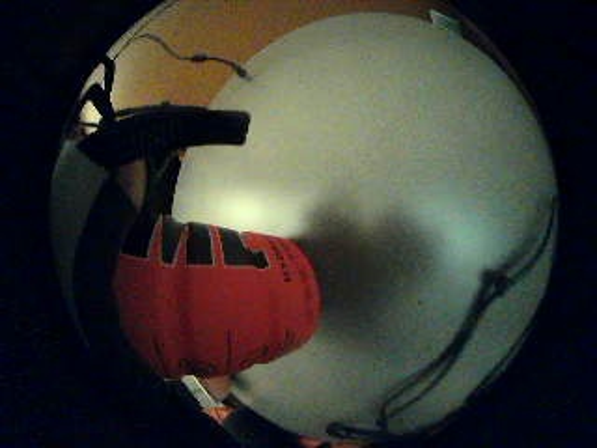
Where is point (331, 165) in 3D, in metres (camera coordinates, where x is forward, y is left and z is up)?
(0.113, -0.024, 0.042)

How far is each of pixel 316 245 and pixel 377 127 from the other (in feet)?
0.373

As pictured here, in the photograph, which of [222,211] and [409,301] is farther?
[222,211]

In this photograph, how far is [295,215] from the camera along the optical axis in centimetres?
12.2

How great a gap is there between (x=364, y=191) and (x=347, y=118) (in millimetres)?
72

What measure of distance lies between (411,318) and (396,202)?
8.9cm

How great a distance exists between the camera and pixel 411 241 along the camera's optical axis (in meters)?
0.082

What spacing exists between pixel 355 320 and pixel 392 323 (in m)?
0.030

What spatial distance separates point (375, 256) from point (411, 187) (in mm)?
58

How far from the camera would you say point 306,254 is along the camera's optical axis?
115 millimetres

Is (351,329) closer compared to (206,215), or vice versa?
(351,329)

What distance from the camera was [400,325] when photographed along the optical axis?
74 millimetres

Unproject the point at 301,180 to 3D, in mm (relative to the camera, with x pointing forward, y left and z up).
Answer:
(123, 2, 32)

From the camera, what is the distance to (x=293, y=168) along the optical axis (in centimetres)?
12.8

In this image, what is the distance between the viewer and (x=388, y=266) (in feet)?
0.287

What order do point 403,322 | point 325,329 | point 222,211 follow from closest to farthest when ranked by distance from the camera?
point 403,322 → point 325,329 → point 222,211

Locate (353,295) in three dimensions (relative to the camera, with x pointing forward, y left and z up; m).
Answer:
(0.095, -0.039, -0.062)

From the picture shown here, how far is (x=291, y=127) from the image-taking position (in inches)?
5.32

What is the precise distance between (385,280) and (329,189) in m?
0.082

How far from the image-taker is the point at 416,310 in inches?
2.77

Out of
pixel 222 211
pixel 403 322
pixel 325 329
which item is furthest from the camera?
pixel 222 211

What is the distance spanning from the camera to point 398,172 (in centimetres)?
9.2

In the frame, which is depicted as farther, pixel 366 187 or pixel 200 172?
pixel 200 172
